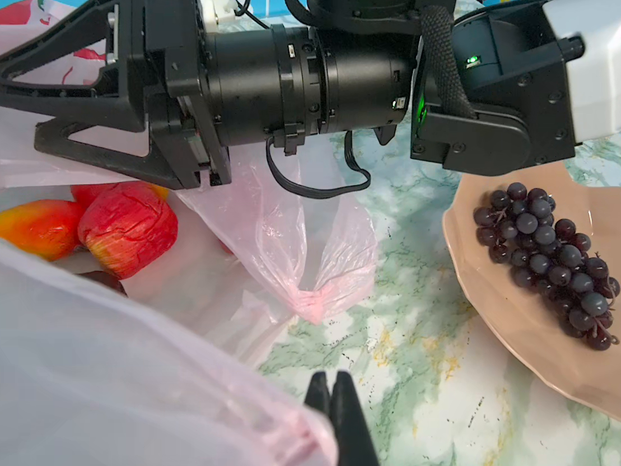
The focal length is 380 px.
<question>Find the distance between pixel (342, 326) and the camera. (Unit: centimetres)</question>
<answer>about 33.9 cm</answer>
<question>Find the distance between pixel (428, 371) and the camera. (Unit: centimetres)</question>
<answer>about 32.9 cm</answer>
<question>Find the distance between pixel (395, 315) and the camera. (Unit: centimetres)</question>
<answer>about 35.0 cm</answer>
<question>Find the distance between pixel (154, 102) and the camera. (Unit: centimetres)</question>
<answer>about 16.5 cm</answer>
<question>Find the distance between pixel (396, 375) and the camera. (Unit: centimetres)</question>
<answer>about 32.4 cm</answer>
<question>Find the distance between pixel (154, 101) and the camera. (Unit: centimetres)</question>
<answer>about 16.5 cm</answer>
